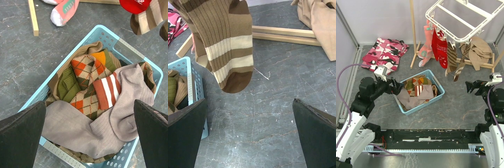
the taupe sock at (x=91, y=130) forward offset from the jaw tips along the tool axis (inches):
1.6
